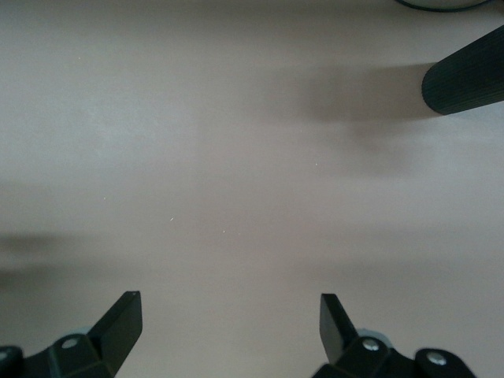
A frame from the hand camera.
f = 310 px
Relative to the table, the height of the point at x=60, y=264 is 0.0cm.
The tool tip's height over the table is 40.1cm.
